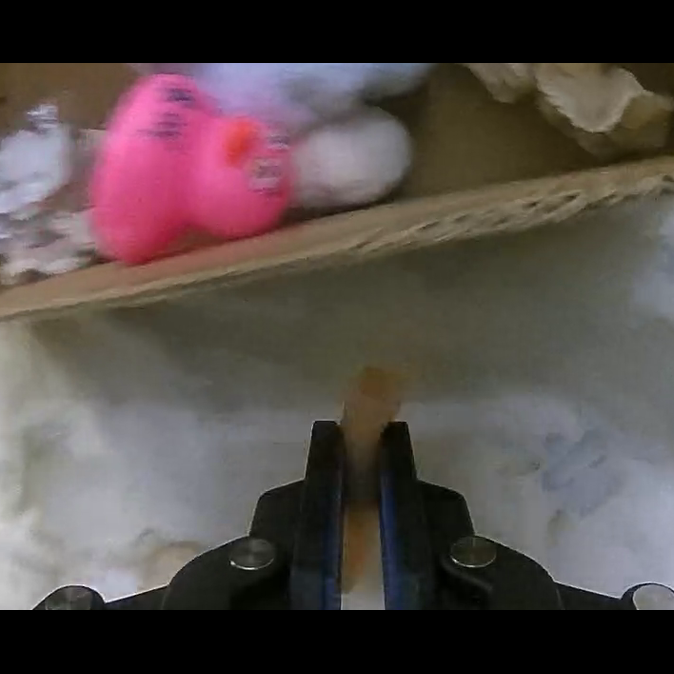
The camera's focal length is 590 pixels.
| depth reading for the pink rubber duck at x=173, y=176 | 11.5 cm |
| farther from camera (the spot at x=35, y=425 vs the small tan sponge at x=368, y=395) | The spot at x=35, y=425 |
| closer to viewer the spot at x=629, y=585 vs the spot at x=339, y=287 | The spot at x=629, y=585 |
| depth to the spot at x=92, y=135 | 21.6 cm |
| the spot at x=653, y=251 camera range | 11.3 cm |
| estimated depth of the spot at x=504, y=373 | 14.4 cm |
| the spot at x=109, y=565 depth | 22.1 cm |
